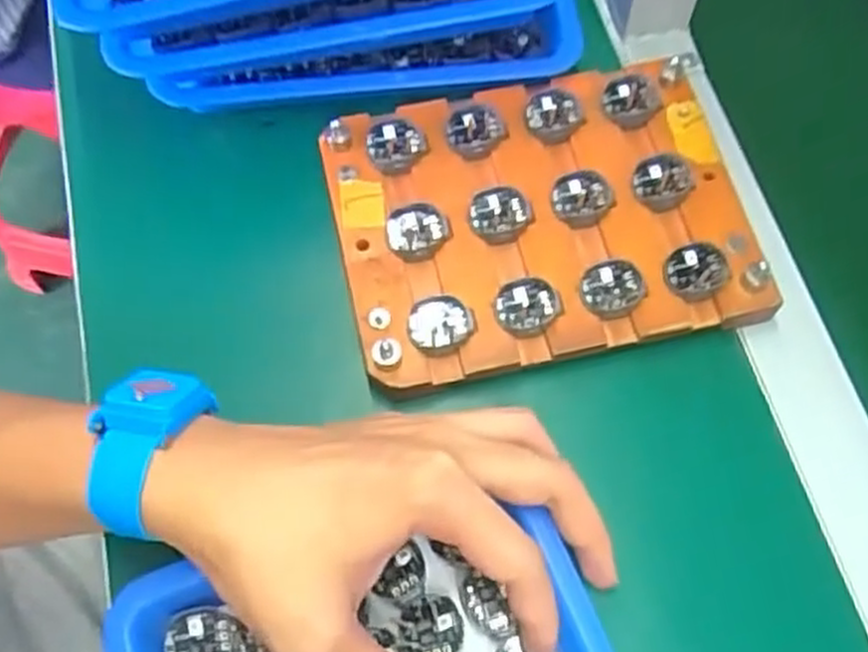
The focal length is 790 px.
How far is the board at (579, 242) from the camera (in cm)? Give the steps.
Edge pixels: (340, 260), (733, 181)
Real size ≈ 18.8 cm
Size in the image = √((733 − 340)² + (260 − 181)²) = 401 px
Depth = focal length × real size / size in the image = 790 × 18.8 / 401 = 37.0 cm
